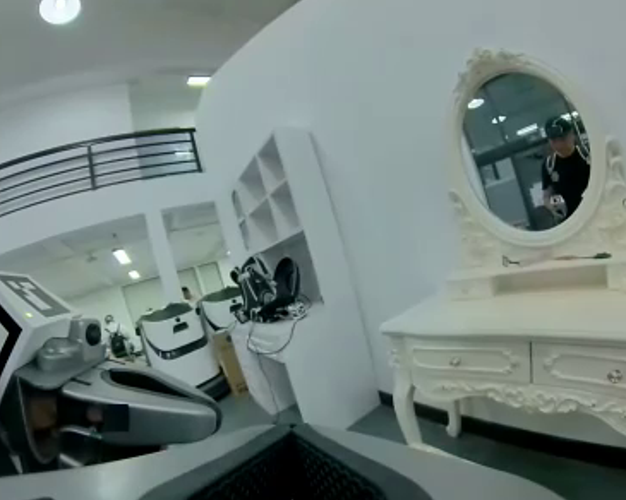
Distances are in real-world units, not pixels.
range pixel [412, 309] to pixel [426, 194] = 51.9 centimeters
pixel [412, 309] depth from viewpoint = 101.6 centimeters
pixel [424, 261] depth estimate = 119.2 centimeters
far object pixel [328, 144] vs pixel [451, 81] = pixel [328, 144]
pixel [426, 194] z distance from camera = 113.5 centimeters
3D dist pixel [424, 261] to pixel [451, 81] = 79.1 centimeters
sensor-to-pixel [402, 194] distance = 123.9 centimeters
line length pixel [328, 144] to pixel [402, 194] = 61.1 centimeters
